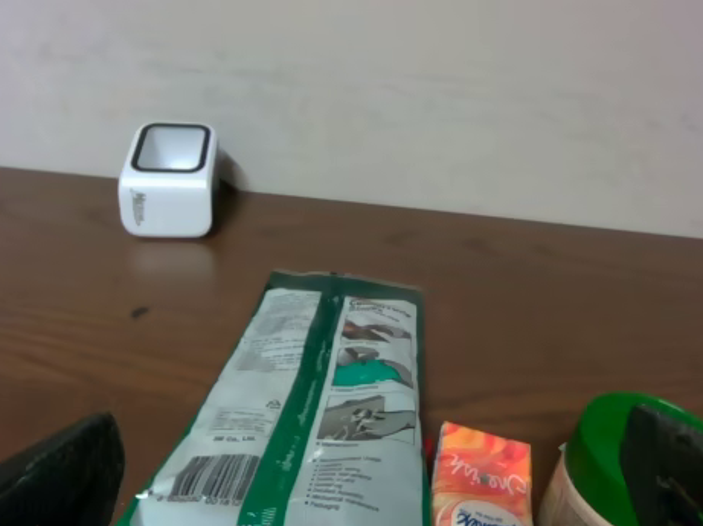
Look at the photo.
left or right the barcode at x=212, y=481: Left
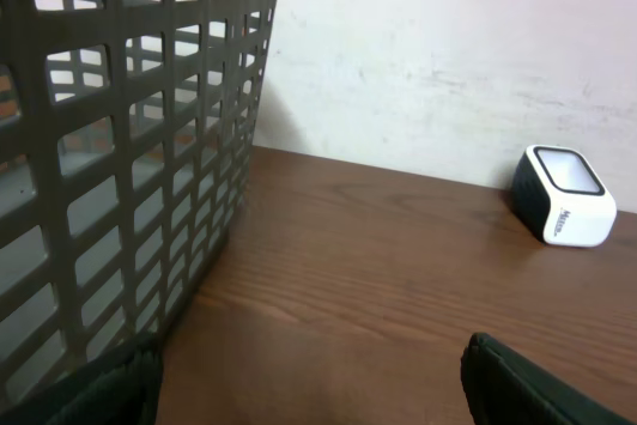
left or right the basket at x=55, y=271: Left
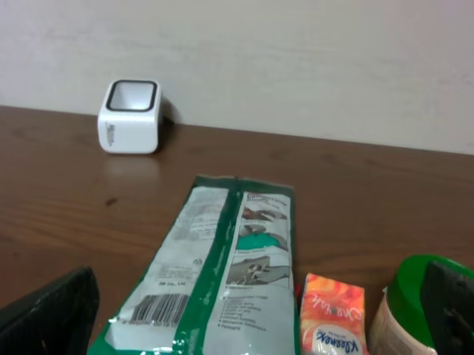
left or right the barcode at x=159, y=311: Left
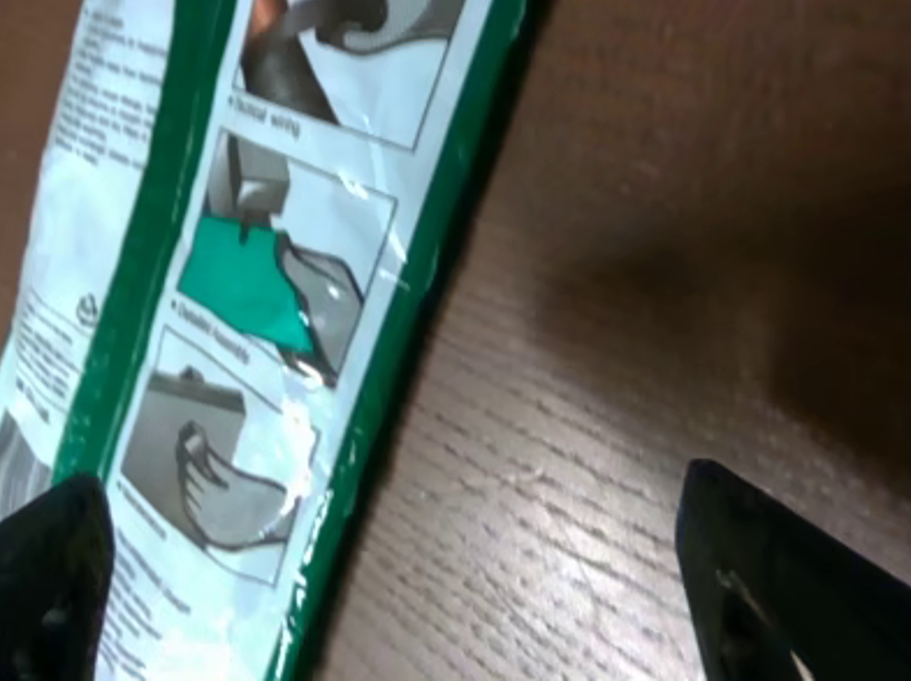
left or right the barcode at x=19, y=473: Left
